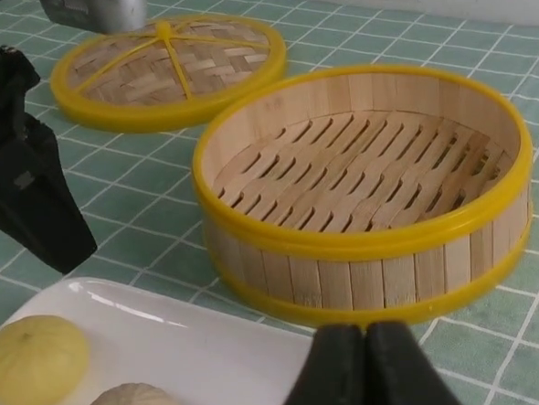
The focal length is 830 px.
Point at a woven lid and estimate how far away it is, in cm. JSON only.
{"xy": [219, 66], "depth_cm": 75.9}
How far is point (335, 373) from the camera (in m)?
0.098
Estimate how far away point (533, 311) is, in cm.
49.1
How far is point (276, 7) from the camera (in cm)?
95.5
